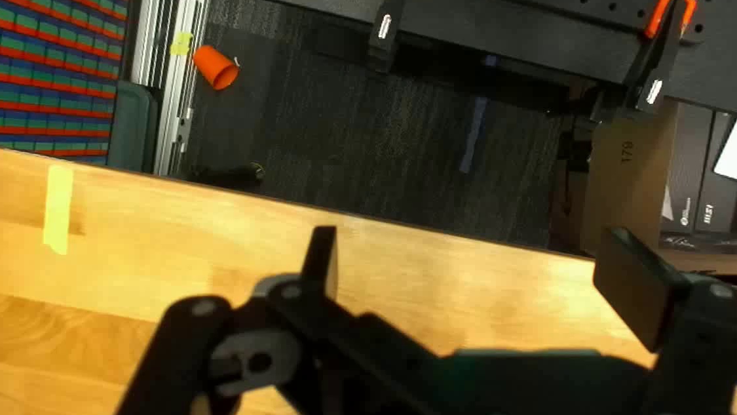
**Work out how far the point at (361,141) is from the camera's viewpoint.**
approximately 1.261 meters

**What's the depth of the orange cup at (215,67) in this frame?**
approximately 1.207 meters

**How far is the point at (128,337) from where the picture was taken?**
approximately 0.407 meters

